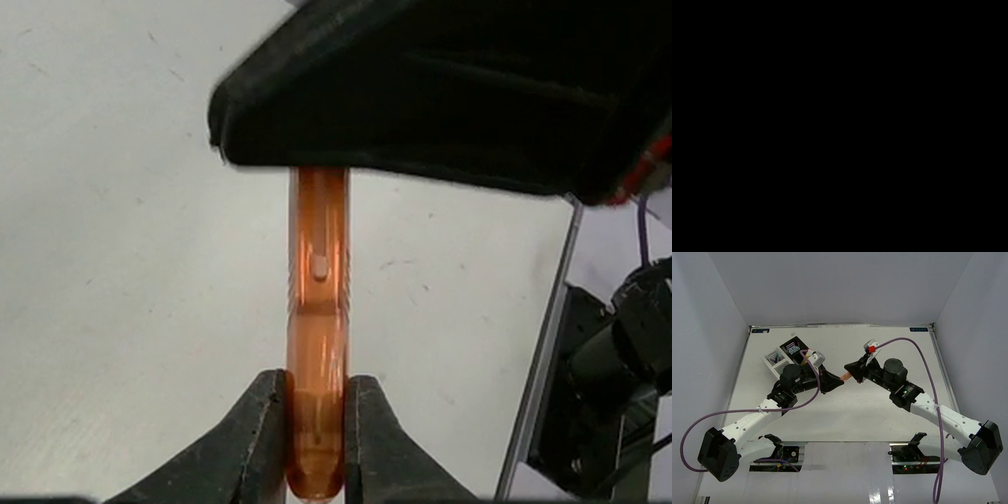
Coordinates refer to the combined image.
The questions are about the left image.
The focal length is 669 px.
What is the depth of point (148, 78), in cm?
52.2
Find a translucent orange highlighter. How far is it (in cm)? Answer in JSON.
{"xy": [319, 292], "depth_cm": 13.6}
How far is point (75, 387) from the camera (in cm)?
37.0
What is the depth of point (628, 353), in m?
0.487
